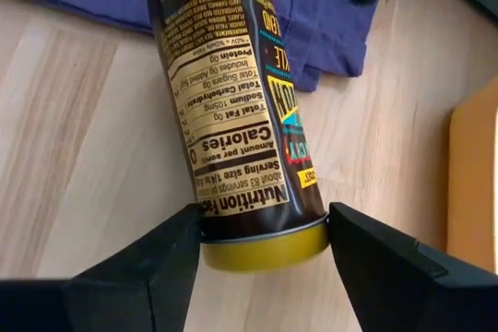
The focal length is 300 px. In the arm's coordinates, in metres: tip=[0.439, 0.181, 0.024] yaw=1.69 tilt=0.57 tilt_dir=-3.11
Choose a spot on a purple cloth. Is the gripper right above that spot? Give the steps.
Purple cloth: at (328, 37)
Where the gripper would land: (264, 216)
Offset right in the image ~ 0.033 m
Offset up in the image ~ 0.084 m
Image right, in the arm's axes = (cos(yaw), sin(yaw)) = (cos(1.69), sin(1.69)) = (-0.119, 0.993)
Image up, in the arm's axes = (-sin(yaw), cos(yaw)) = (-0.993, -0.119)
Move = offset right * image right + offset up * image up = 0.033 * (-0.119, 0.993) + 0.084 * (-0.993, -0.119) = (-0.087, 0.023) m
Target = tip + move = (0.439, 0.181) + (-0.087, 0.023) = (0.352, 0.204) m
Length of the move = sqrt((-0.087)**2 + 0.023**2) = 0.090 m
Lined up (within 0.02 m)? 0.090 >= 0.02, so no
